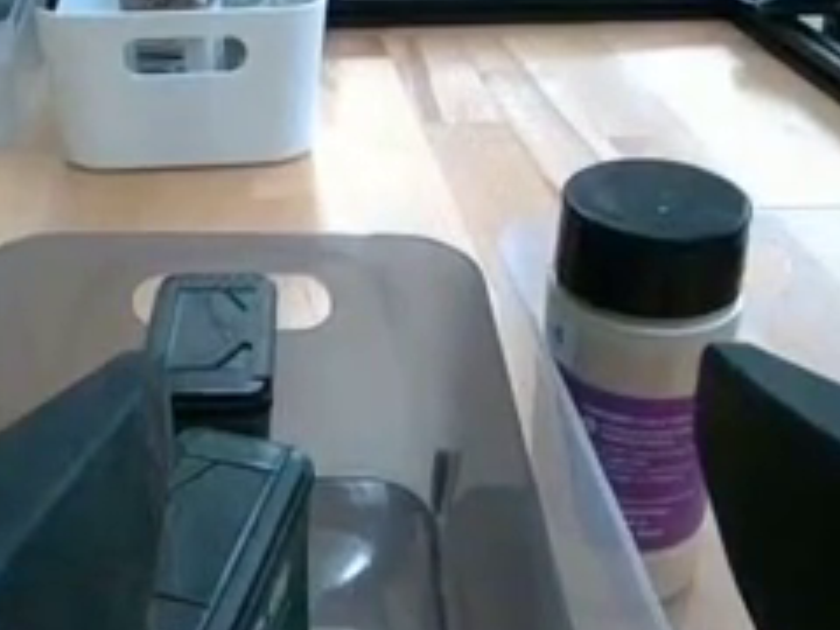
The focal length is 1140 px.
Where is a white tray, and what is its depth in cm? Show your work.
Position in the image: (187, 33)
Edge pixels: (43, 46), (320, 39)
Size in the image = √((320 - 43)² + (46 - 39)²) = 277 px
Real size ≈ 12.7 cm
Depth = focal length · real size / size in the image = 1140 · 12.7 / 277 = 52.3 cm
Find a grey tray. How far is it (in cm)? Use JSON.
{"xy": [397, 365], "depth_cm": 33.3}
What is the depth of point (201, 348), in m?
0.265
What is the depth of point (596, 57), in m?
0.703
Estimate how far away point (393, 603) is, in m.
0.308
